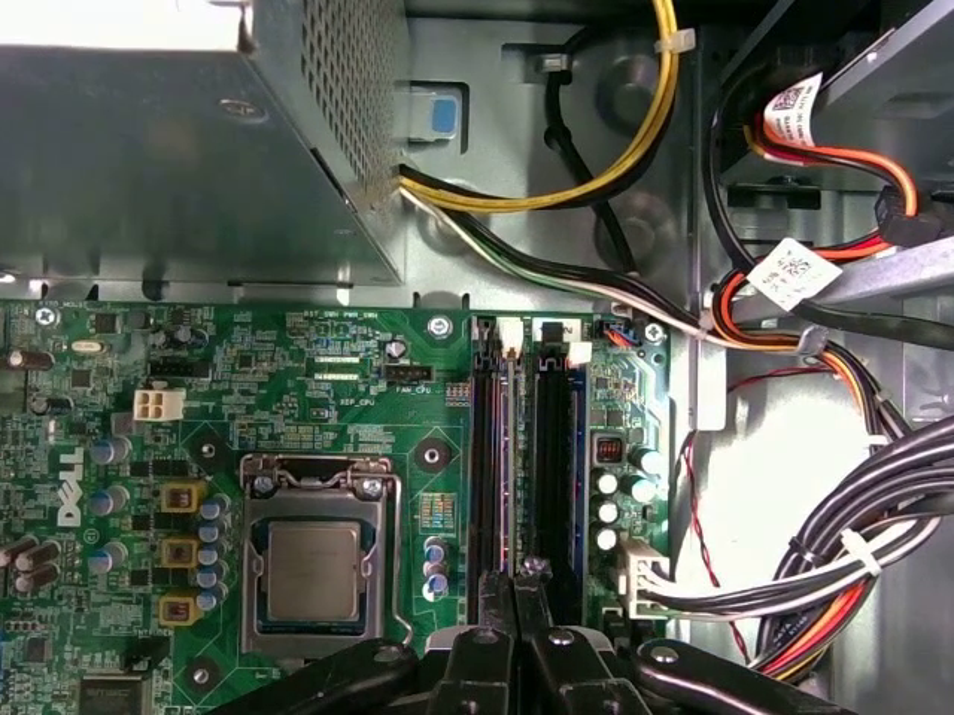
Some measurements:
Before I do anything, I need to know how wide the processor near column 315, row 572 is. Roughly is fine. Answer in a sentence.
Answer:
Measured across, the processor near column 315, row 572 comes to 31 mm.
Estimate the camera's range to the green motherboard near column 300, row 374. Roughly is fine. Answer in a sentence.
Answer:
The depth of the green motherboard near column 300, row 374 is 199 mm.
The processor near column 315, row 572 or the grey power-supply box near column 181, row 166, farther from camera? Answer in a sentence.
Answer:
Looking at the processor near column 315, row 572 and the grey power-supply box near column 181, row 166, the one further back is the processor.
